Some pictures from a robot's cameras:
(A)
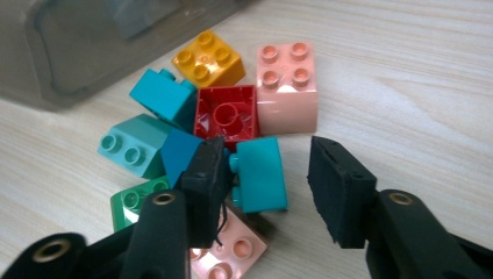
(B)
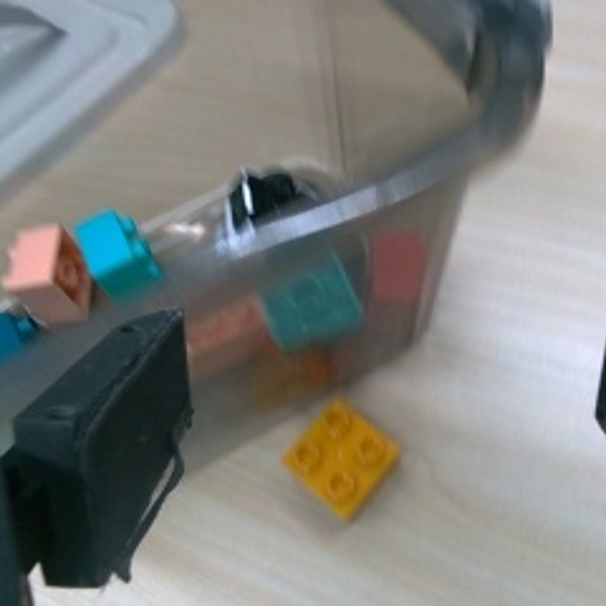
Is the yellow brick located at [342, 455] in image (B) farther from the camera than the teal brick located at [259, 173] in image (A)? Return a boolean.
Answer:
True
